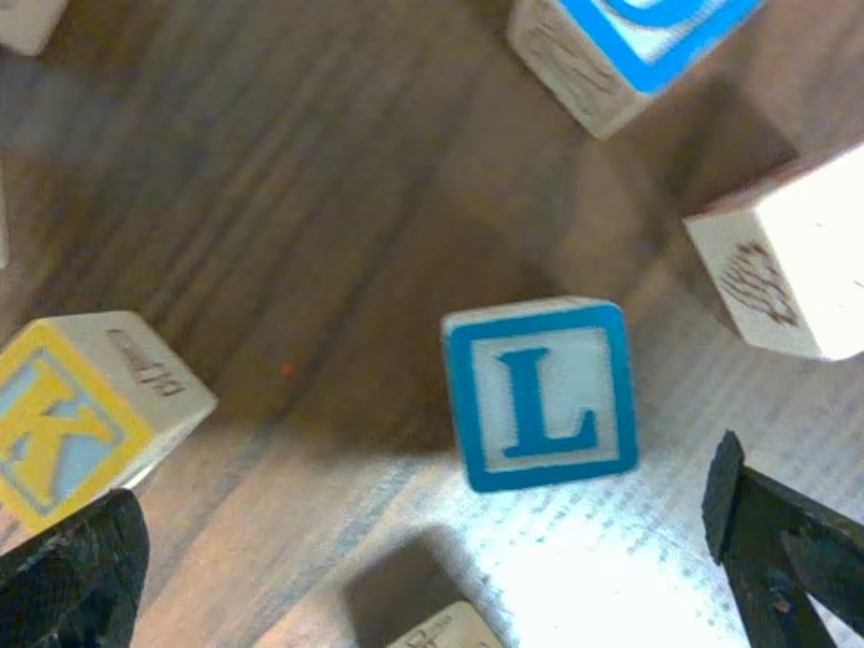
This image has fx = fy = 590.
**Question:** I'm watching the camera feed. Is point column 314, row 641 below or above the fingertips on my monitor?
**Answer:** Below

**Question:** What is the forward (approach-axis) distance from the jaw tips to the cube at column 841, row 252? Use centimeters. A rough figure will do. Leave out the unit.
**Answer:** 2

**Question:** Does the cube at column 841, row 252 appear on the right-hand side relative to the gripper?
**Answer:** Yes

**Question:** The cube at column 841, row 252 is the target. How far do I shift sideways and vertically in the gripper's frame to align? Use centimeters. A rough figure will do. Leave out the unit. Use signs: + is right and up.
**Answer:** (7, 4)

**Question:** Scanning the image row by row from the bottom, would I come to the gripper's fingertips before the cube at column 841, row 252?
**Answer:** Yes

